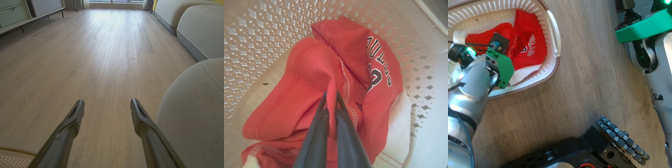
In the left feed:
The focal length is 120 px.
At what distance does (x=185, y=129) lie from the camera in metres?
0.24

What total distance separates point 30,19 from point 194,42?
1753 millimetres

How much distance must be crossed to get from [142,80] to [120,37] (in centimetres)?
82.3

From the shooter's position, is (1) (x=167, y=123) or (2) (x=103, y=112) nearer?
(1) (x=167, y=123)

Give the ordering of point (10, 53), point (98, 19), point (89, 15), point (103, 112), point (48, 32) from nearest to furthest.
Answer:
1. point (103, 112)
2. point (10, 53)
3. point (48, 32)
4. point (98, 19)
5. point (89, 15)

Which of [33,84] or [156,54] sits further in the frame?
[156,54]

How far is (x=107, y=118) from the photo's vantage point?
53.4 cm

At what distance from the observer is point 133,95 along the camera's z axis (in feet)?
2.12

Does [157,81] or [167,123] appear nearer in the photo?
[167,123]

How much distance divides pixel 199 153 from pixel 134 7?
11.315ft

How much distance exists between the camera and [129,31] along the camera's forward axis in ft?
4.97

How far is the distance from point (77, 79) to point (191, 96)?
643 mm

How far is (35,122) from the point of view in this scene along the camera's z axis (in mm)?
506

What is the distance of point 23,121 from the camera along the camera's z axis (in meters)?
0.51

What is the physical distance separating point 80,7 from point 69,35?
189.4cm

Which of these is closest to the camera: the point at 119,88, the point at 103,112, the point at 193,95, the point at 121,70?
the point at 193,95

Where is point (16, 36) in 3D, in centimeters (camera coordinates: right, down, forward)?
(-124.1, -62.0, 139.5)

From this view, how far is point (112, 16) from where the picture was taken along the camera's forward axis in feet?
7.29

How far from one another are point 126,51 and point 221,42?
647mm

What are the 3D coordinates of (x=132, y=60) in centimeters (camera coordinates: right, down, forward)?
(16.7, -19.4, 94.5)

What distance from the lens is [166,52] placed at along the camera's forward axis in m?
1.07

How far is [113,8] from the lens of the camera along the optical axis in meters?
2.96

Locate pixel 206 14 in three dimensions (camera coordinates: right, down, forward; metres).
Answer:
(0.673, -0.496, 0.823)
